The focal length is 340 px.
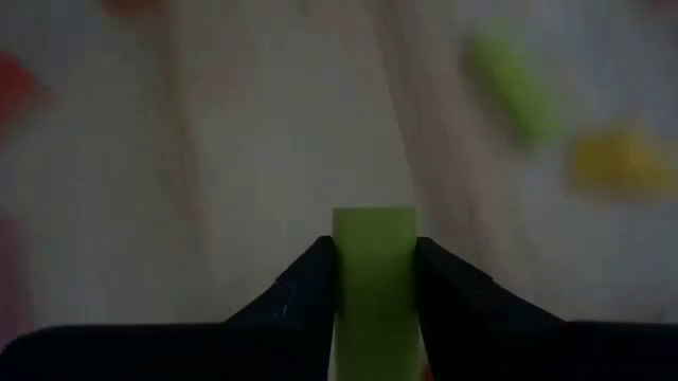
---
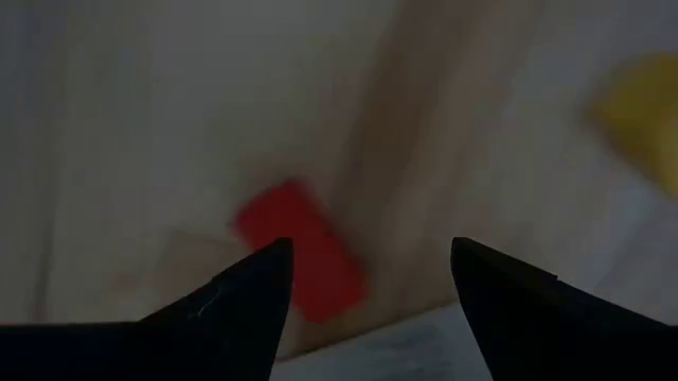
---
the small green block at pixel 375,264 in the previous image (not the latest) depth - 9.3 cm
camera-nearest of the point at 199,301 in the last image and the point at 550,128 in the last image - the point at 199,301 in the last image
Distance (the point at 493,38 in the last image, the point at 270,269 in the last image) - 12.0 cm
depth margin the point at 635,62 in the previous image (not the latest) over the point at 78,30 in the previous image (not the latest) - 3.8 cm
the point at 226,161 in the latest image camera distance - 14.4 cm
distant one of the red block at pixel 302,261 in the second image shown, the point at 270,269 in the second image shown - the red block at pixel 302,261 in the second image shown
